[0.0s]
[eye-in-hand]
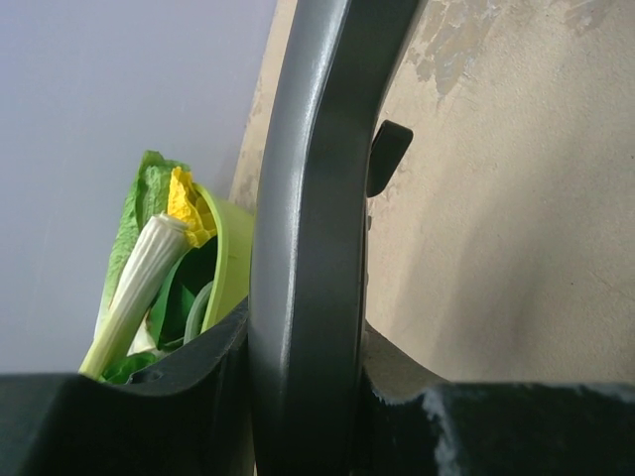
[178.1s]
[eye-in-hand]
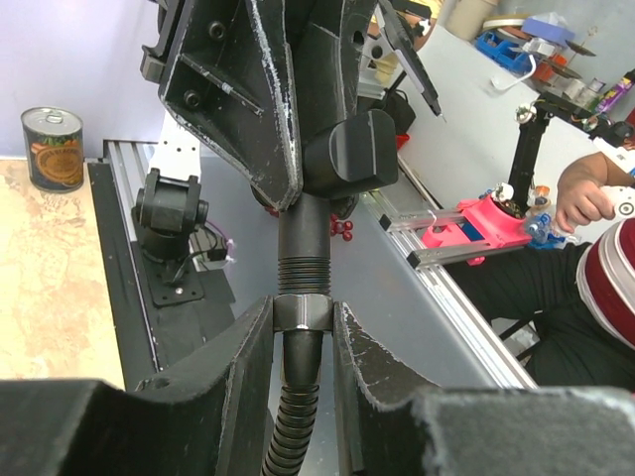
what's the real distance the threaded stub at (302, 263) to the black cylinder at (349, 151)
The threaded stub at (302, 263) and the black cylinder at (349, 151) are 0.041 m apart.
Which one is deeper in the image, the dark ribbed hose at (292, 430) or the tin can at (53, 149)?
Seen from the camera, of the tin can at (53, 149) and the dark ribbed hose at (292, 430) the further one is the tin can.
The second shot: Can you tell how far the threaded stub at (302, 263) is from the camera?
In camera coordinates, the threaded stub at (302, 263) has a depth of 0.134 m.
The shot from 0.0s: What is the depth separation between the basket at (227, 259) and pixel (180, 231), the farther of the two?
How much farther pixel (180, 231) is than the basket at (227, 259) from the camera: 0.064 m.
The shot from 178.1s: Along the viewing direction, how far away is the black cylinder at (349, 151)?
The distance between the lens and the black cylinder at (349, 151) is 0.123 m.
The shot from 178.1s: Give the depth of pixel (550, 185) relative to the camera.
The camera is separated from pixel (550, 185) by 2.080 m.
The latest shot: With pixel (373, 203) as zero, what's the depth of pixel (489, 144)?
Along the optical axis, pixel (489, 144) lies beyond pixel (373, 203) by 1.431 m.
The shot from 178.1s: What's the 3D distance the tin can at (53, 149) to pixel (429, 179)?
From the tin can at (53, 149) to pixel (429, 179) it is 2.486 m.
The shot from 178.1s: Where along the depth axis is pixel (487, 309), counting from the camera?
The distance between the lens and pixel (487, 309) is 1.036 m.
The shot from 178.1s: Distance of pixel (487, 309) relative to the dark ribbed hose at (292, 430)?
A straight line from the dark ribbed hose at (292, 430) to pixel (487, 309) would be 1.024 m long.
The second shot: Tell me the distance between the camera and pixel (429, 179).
Along the camera's viewing axis, pixel (429, 179) is 2.743 m out.
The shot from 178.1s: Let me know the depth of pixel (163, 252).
Pixel (163, 252) has a depth from the camera of 0.550 m.
